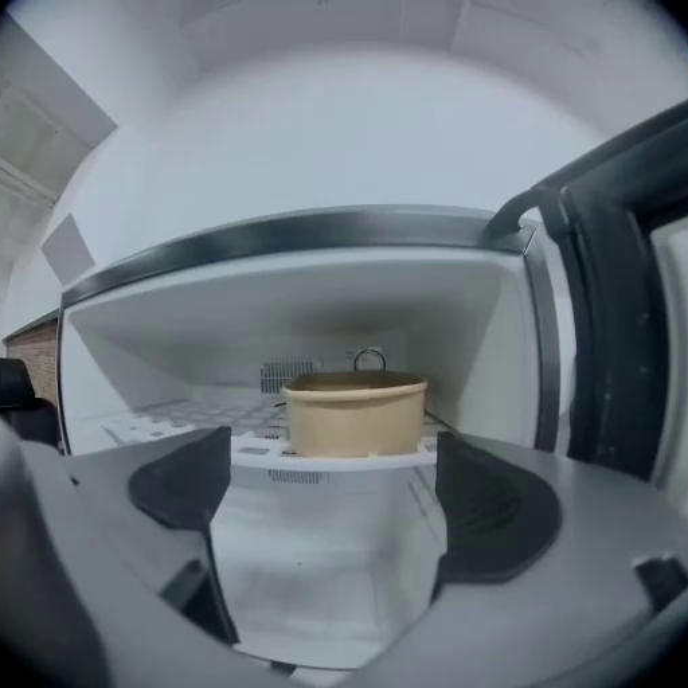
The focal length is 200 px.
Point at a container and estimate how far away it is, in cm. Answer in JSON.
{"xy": [355, 414], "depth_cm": 11.6}
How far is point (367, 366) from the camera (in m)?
0.28
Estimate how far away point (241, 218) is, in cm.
40.7
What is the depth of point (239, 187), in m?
0.41
